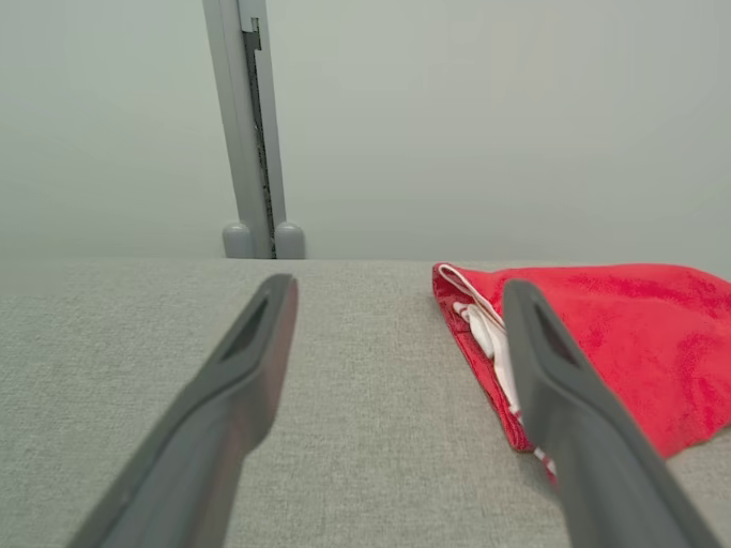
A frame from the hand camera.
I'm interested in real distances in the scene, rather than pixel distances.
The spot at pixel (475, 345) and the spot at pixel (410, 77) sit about 38.1 centimetres from each other.
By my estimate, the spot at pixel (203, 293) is 39.5 centimetres from the camera.
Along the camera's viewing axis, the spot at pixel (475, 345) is 32.9 centimetres out.
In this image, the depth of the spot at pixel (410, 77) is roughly 59.5 centimetres.
